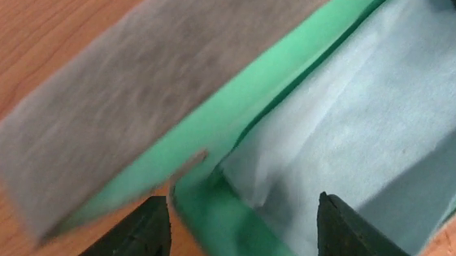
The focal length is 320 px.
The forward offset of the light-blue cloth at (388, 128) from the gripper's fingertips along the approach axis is 1 in.
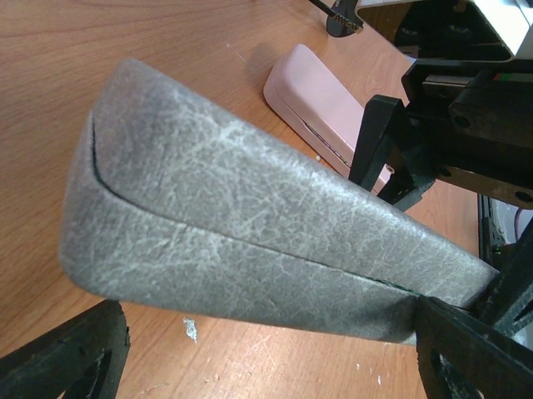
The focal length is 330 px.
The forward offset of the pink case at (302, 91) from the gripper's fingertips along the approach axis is 8 in.
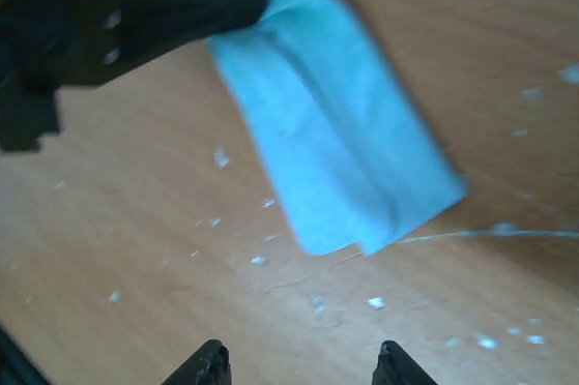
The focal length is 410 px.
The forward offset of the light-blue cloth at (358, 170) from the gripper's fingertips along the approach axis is 3 in.
